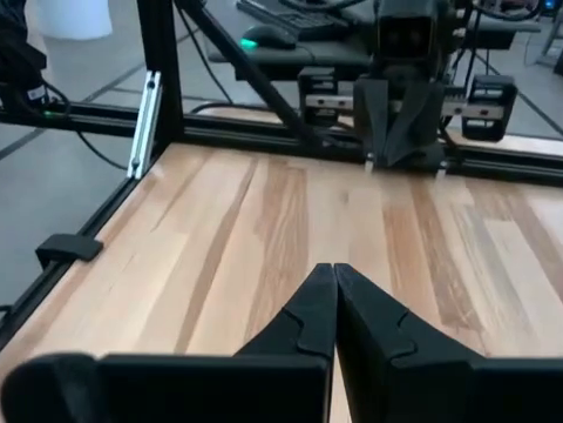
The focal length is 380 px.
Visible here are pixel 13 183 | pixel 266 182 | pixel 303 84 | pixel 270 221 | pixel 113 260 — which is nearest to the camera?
pixel 303 84

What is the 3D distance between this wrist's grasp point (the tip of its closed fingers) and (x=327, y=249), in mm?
318

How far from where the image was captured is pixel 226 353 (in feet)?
1.04

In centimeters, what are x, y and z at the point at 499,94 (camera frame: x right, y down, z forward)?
(18.4, -9.9, 31.4)

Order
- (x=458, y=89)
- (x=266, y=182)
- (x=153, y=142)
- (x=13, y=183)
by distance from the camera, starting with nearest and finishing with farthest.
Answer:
(x=458, y=89), (x=266, y=182), (x=153, y=142), (x=13, y=183)

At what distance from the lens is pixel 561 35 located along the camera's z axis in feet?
15.34

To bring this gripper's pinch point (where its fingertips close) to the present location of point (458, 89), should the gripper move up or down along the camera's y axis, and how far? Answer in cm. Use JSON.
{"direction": "up", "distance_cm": 12.4}

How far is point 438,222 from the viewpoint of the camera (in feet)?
1.55

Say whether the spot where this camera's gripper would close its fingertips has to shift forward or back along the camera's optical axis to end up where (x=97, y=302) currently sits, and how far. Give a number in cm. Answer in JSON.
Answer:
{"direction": "forward", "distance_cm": 24.4}

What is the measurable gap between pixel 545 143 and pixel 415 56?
514 mm

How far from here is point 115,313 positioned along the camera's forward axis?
344 mm

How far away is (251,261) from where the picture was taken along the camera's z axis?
0.40m

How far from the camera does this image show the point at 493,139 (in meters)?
0.34

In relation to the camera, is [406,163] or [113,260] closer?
[113,260]

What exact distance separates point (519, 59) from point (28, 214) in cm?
525.6

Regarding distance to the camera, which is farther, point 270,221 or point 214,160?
point 214,160

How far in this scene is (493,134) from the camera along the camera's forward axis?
332 millimetres

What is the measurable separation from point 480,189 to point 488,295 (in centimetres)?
21.5

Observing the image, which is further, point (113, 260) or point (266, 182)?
point (266, 182)

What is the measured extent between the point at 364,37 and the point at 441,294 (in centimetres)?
72.3

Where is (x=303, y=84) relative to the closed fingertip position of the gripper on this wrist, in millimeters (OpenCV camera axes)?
(5, -137, 246)

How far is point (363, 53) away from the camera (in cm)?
85.1

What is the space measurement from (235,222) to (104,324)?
17.7 centimetres

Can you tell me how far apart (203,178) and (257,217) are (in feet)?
0.38

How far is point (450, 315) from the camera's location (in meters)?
0.35

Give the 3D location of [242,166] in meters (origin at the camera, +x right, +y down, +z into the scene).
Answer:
(-0.057, -0.066, 0.561)

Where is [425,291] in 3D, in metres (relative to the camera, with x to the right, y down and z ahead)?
(0.145, 0.081, 0.379)
